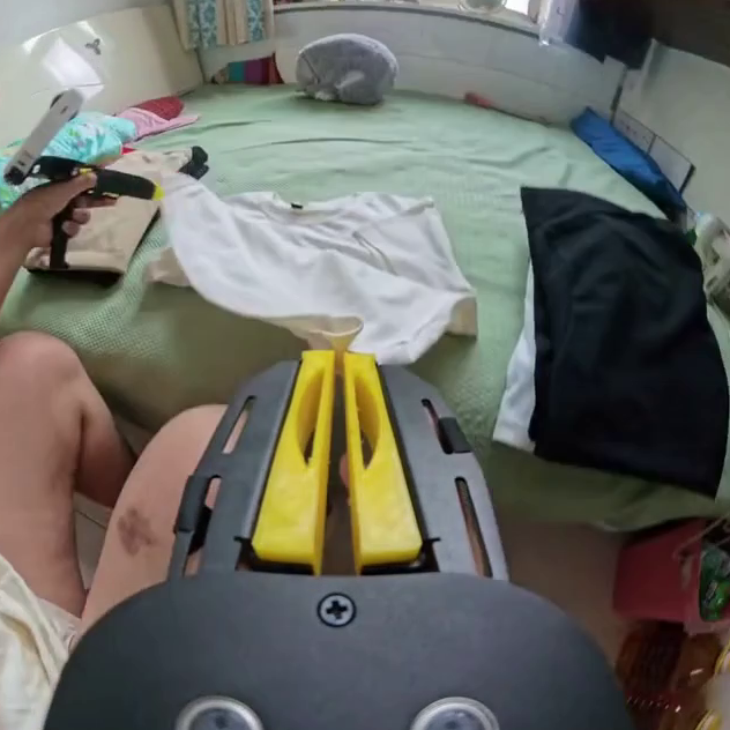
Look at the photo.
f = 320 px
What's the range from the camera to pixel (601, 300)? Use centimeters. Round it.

31cm

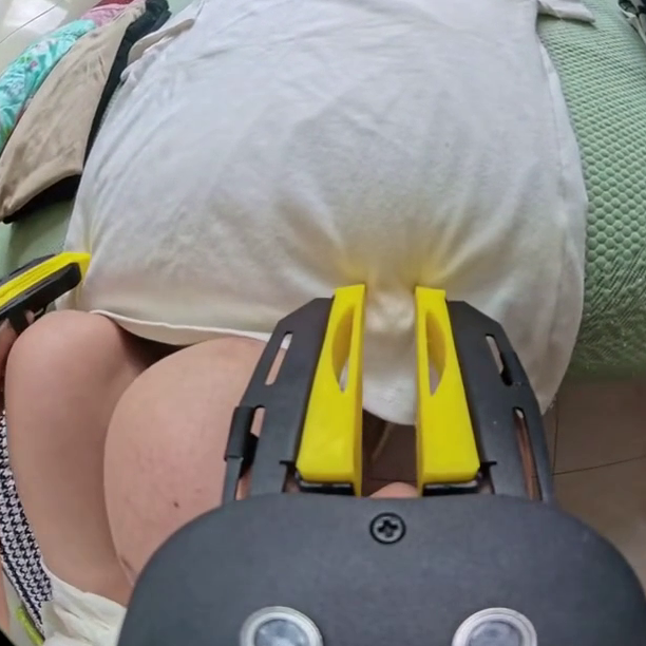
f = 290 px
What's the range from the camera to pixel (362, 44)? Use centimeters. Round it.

19cm

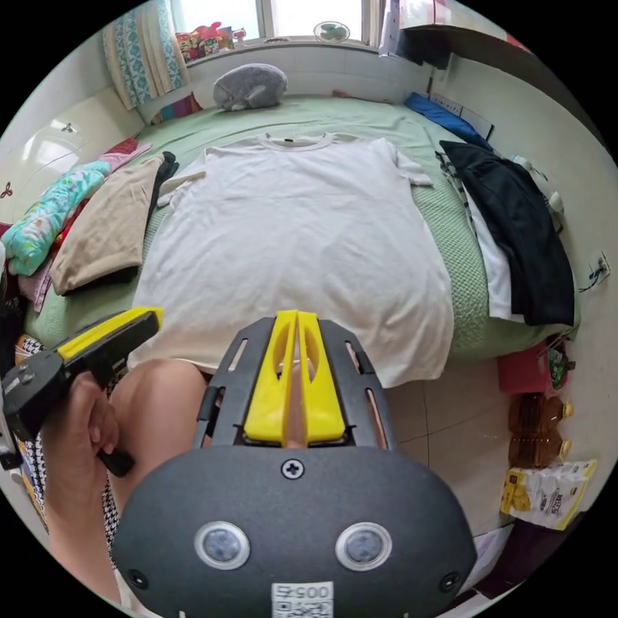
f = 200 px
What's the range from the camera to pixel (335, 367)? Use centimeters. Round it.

8cm

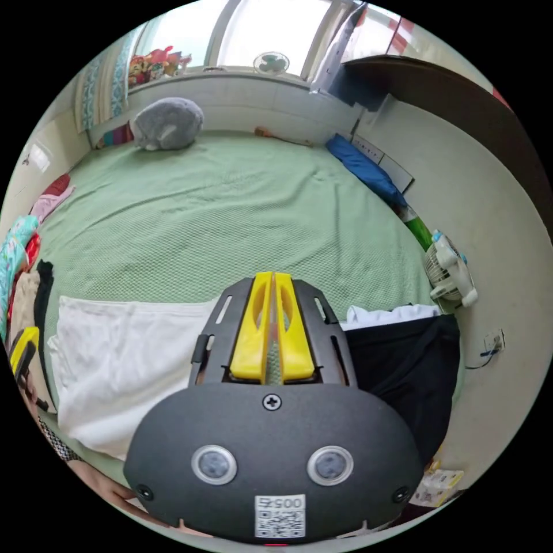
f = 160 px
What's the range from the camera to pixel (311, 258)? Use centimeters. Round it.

37cm

